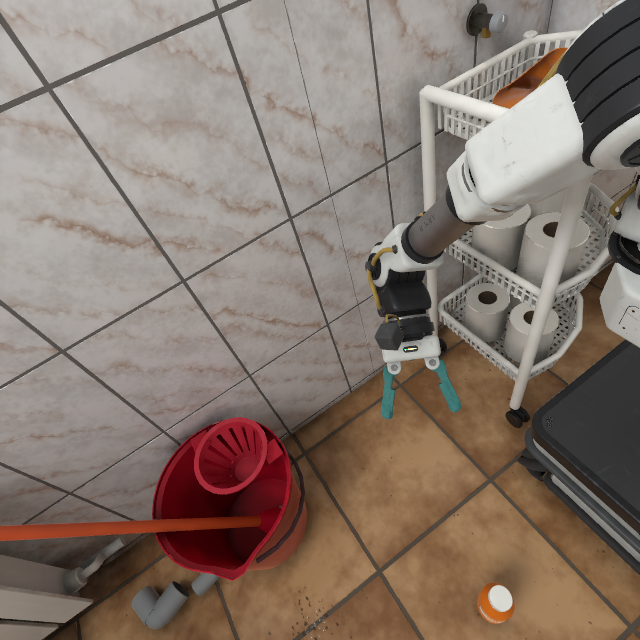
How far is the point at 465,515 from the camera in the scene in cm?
90.2

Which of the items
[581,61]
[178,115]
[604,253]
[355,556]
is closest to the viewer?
[581,61]

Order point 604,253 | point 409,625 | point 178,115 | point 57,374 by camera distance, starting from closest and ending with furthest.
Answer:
point 178,115
point 57,374
point 604,253
point 409,625

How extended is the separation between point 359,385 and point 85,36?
0.957 meters

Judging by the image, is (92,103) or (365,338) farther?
(365,338)

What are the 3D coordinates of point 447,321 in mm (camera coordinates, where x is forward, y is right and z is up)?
(1071, 339, -4)

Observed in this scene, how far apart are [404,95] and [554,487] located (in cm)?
79.8

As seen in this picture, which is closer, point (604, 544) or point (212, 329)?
point (212, 329)

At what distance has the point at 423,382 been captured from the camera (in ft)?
3.706

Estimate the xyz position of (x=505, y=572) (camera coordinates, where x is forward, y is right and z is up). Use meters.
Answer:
(0.822, 0.378, -0.515)

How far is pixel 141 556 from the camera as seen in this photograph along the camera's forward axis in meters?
1.009

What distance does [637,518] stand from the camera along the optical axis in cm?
63.1

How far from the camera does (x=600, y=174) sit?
870 mm

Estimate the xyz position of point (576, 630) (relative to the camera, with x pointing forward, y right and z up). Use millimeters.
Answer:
(745, 474, -574)

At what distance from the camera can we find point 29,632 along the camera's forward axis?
798 millimetres

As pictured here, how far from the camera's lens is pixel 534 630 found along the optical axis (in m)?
0.758

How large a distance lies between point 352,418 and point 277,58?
33.80 inches

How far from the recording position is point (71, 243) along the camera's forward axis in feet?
1.754

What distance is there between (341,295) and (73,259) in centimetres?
51.3

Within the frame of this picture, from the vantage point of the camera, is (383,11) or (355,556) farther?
(355,556)

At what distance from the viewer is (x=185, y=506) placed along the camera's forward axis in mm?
874

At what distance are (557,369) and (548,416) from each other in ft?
1.211

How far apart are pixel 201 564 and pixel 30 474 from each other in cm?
34.6
